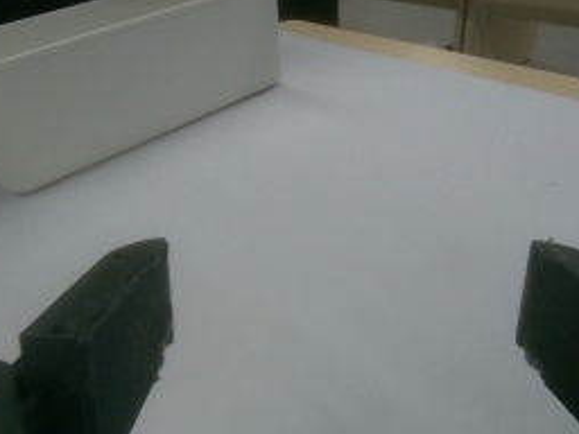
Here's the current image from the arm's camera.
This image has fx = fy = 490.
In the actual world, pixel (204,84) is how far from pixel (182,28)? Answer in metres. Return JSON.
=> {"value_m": 0.048}
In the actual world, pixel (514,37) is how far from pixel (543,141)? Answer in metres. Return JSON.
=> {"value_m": 1.694}
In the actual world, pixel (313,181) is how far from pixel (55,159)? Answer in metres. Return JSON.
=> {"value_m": 0.185}
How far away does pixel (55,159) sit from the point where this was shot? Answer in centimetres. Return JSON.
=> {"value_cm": 35.5}
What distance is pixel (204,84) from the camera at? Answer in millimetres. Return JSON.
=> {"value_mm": 409}
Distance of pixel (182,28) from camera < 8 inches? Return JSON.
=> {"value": false}
